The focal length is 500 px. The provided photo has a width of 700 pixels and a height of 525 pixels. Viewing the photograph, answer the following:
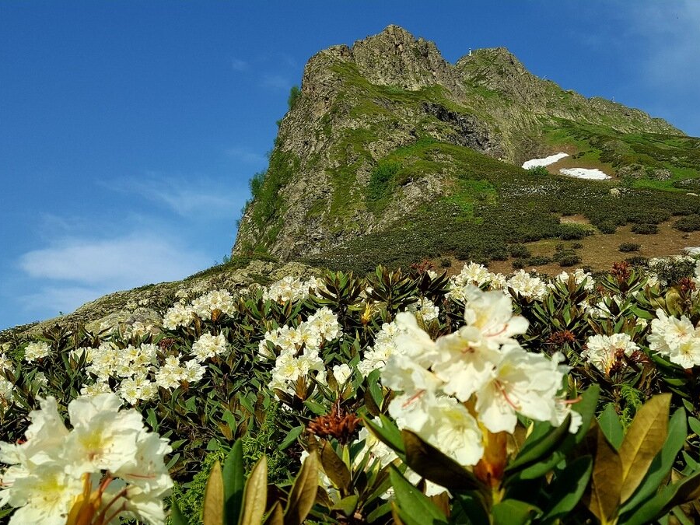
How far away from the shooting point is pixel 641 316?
123 inches

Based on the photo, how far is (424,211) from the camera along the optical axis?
30.0 m

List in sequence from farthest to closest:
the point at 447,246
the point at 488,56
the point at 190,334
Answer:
the point at 488,56 > the point at 447,246 > the point at 190,334

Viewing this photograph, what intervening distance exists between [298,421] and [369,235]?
26.4 meters

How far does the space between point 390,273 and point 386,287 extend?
288 millimetres

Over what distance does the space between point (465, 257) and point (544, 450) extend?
63.0 ft

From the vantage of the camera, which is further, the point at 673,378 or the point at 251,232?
the point at 251,232

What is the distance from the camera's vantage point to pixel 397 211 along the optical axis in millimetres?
31236

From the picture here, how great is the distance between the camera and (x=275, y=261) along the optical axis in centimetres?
1201

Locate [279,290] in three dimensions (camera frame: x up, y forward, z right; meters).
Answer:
(-0.29, 5.18, -0.72)

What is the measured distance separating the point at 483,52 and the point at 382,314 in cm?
8104

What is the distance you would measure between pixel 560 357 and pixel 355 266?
60.7ft

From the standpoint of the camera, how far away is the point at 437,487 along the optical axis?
1.13 m

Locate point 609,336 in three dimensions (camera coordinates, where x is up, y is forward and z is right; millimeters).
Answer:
(-483, 3175, 1698)

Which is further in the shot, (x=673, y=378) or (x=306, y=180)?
(x=306, y=180)

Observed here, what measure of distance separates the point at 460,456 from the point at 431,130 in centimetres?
4163

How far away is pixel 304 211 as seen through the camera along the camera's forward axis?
116 ft

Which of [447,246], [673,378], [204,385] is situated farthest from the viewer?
[447,246]

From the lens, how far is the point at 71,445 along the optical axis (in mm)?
1056

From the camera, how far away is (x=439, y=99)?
1883 inches

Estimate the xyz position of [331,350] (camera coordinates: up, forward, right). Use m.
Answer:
(-0.67, 3.80, -0.14)

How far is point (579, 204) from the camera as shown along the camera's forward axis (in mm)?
26529

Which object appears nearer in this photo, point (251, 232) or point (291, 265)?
point (291, 265)
